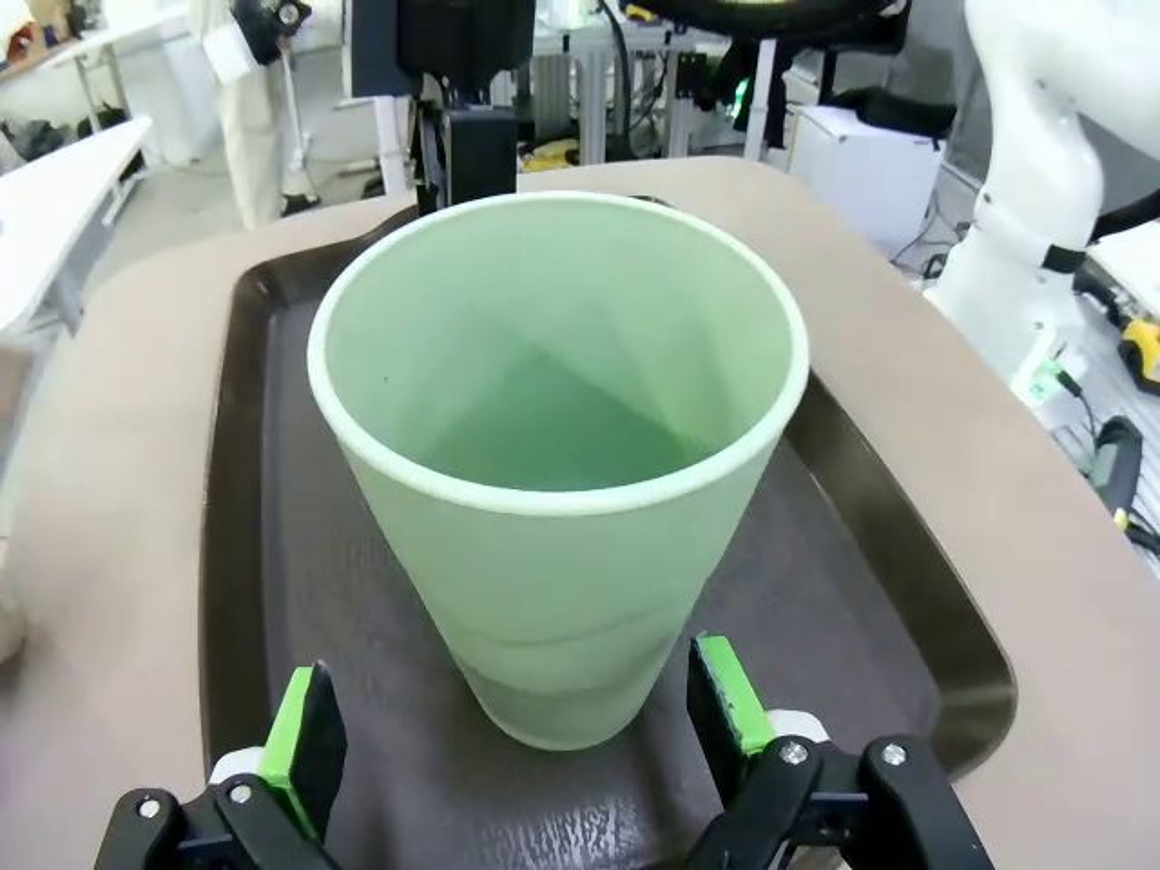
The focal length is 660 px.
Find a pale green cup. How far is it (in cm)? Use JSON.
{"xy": [557, 379], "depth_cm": 15.9}
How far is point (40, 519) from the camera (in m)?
0.28
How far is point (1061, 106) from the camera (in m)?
0.37
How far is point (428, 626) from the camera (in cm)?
24.6
